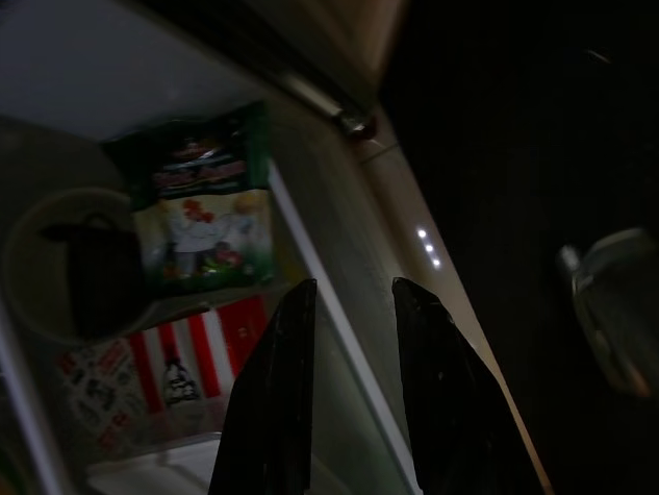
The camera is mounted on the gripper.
- Next, the distance between the green snack packet near (200, 201) and the spot at (233, 347). A rough figure will do. Reply in plain English.
- That's roughly 13 cm.
- Depth check: which is nearer the camera, the red-striped pack near (174, 362) or the spot at (280, 336)? Reply in plain English.
- The spot at (280, 336) is nearer.
- Please compute the straight-line distance between the red-striped pack near (174, 362) and the spot at (127, 436). A rough figure will do. Reply in plain English.
- 7 cm
- Estimate how far from the lens the spot at (76, 399) is. A rough figure will do. Reply in plain English.
- It's roughly 32 cm from the lens.
- How far into the scene is the green snack packet near (200, 201), counting from the camera? A rough figure will do. Reply in plain English.
- Roughly 37 cm from the viewpoint.
- What's the distance between the spot at (280, 336) and the spot at (250, 133)? A rough figure will do. Reply in plain English.
- I'd say 32 cm.
- How far apart are the spot at (185, 361) and the spot at (313, 256) in real space, point to point? A rough figure will do. Reply in plain English.
- Looks like 14 cm.
